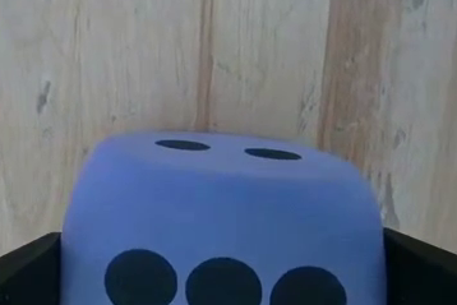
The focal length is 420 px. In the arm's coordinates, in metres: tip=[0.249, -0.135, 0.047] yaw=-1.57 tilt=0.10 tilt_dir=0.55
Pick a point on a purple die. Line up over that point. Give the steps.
Purple die: at (221, 271)
Spot straight below the gripper: (216, 243)
Error right in the picture ~ 0.001 m
Error up in the picture ~ 0.002 m
Picture right, in the arm's axes = (cos(yaw), sin(yaw)) = (cos(-1.57), sin(-1.57)) = (0.001, -1.000)
Picture up, in the arm's axes = (-sin(yaw), cos(yaw)) = (1.000, 0.001)
Move = error right * picture right + error up * picture up = 0.001 * (0.001, -1.000) + 0.002 * (1.000, 0.001) = (0.002, -0.001) m
Goal = tip + move = (0.249, -0.135) + (0.002, -0.001) = (0.251, -0.136) m
Length of the move = sqrt(0.002**2 + (-0.001)**2) = 0.002 m
Lined up to begin with (within 0.02 m)? 0.002 < 0.02, so yes
